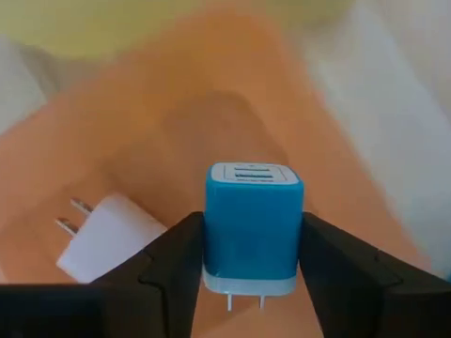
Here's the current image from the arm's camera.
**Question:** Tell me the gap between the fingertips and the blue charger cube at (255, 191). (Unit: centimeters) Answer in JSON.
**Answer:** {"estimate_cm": 2.1}

